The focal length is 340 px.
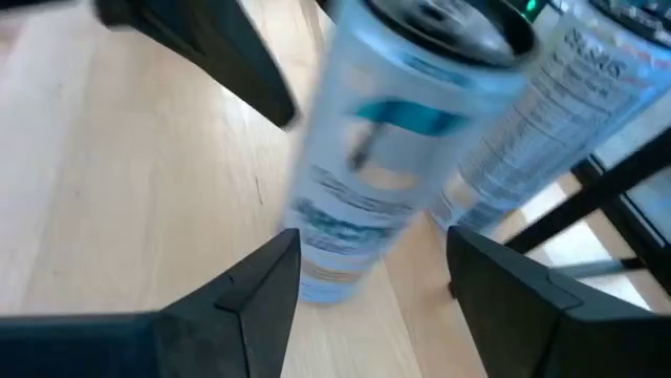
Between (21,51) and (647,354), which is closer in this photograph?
(647,354)

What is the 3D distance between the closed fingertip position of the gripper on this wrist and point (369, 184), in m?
0.020

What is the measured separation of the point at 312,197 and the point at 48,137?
194mm

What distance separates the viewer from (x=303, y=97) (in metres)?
0.302

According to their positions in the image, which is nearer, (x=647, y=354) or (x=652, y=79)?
(x=647, y=354)

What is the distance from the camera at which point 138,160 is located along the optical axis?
21.9cm

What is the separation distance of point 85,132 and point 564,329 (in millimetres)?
266

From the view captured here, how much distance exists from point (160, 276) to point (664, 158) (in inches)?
8.81

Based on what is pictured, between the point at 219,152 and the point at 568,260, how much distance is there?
11.24 inches

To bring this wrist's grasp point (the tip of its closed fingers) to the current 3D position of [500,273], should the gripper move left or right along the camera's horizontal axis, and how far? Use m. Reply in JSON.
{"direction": "right", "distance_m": 0.026}

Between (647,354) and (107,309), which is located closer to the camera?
(647,354)

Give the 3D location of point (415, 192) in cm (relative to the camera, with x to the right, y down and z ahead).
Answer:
(2.8, 0.1, 11.3)

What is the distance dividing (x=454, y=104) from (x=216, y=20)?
0.076 metres

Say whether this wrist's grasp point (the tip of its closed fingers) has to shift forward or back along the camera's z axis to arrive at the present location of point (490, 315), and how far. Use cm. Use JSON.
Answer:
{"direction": "back", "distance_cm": 3.2}

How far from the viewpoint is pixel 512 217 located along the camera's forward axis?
0.930ft

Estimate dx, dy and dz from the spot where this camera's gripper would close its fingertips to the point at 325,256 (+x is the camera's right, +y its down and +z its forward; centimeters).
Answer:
(-1.4, 1.0, 3.5)

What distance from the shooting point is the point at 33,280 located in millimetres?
163

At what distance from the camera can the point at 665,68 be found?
139 mm

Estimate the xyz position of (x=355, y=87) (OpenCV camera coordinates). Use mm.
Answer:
(6, -27, 91)

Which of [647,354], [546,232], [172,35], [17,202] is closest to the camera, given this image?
[647,354]

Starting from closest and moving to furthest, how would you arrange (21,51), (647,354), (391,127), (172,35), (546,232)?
(647,354) < (391,127) < (172,35) < (546,232) < (21,51)

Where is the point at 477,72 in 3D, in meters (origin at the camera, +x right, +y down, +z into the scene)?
(0.036, -0.028, 0.083)

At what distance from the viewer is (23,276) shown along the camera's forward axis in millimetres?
163

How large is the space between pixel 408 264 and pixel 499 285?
0.521 ft

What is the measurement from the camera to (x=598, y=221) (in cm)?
31.4

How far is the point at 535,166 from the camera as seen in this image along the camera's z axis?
0.189m

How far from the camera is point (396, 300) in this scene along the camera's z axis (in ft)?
0.690
